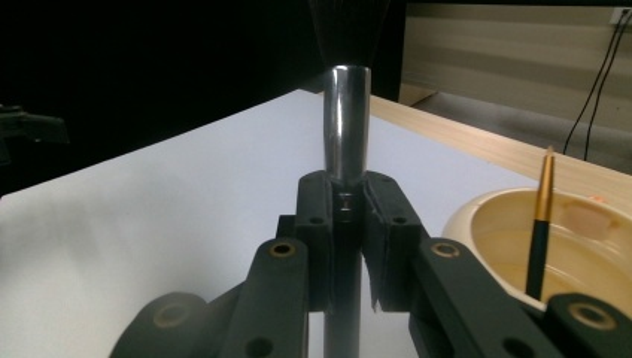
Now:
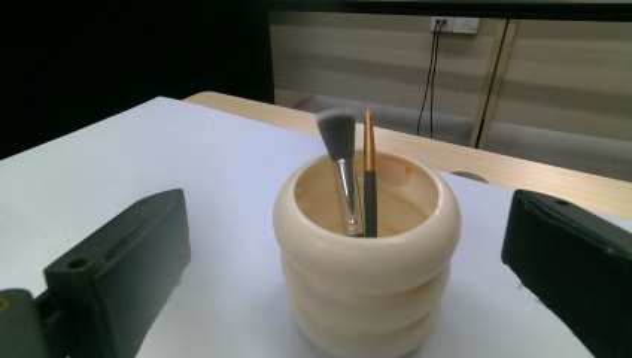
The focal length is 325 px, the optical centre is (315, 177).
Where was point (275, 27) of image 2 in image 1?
[411, 19]
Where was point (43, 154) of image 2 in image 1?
[206, 134]
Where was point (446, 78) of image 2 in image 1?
[624, 85]
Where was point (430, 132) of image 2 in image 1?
[584, 149]
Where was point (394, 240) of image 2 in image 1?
hidden
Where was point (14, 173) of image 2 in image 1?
[186, 149]
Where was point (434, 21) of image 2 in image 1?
[619, 12]
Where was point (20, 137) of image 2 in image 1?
[186, 114]
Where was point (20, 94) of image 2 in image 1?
[191, 79]
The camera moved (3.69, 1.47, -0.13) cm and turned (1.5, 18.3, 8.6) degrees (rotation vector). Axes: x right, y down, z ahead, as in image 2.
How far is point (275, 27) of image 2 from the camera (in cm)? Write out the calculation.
In image 1: (411, 19)
Lens distortion: small
Without the rotation = (411, 19) rotated by (-1.5, -18.3, -8.6) degrees = (282, 29)
Disparity in x = 282 − 275 = 7 px, too small to triangulate
Depth by eye ≈ 163.1 cm
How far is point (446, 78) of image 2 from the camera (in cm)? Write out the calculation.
In image 1: (624, 85)
Lens distortion: small
Without the rotation = (624, 85) rotated by (-1.5, -18.3, -8.6) degrees = (455, 82)
Disparity in x = 455 − 446 = 9 px, too small to triangulate
Depth by eye ≈ 134.7 cm
